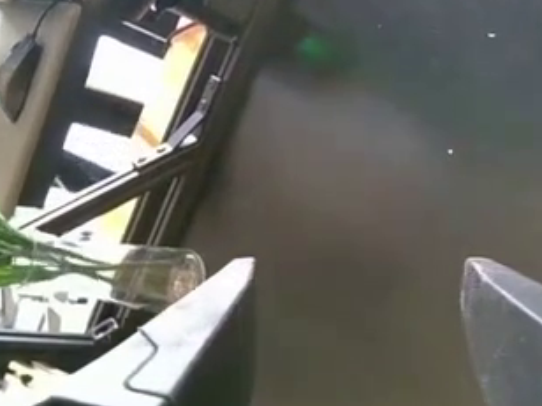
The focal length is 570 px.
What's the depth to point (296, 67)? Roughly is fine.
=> about 469 mm
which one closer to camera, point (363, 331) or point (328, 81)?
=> point (363, 331)
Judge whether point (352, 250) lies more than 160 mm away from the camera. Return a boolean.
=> true
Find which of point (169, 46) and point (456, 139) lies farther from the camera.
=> point (169, 46)
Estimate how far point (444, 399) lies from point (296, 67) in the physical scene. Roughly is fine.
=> about 283 mm
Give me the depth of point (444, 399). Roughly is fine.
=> about 303 mm
